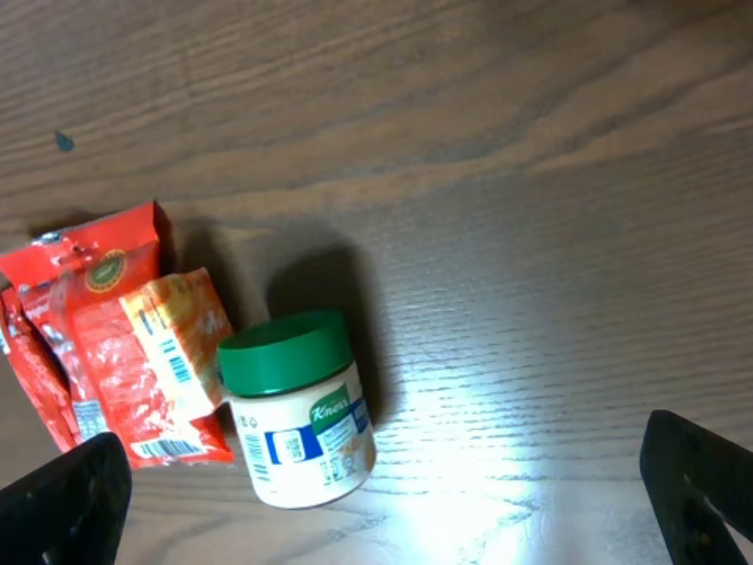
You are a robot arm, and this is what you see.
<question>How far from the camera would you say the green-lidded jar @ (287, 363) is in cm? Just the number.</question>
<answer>23.2</answer>
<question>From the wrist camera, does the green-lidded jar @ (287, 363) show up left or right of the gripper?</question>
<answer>left</answer>
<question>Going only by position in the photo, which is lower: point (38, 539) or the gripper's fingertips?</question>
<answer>point (38, 539)</answer>
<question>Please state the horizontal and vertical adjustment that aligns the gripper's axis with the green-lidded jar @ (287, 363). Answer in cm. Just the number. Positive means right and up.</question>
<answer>[-3.9, -6.0]</answer>
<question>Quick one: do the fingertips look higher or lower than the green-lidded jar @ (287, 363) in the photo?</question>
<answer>lower</answer>
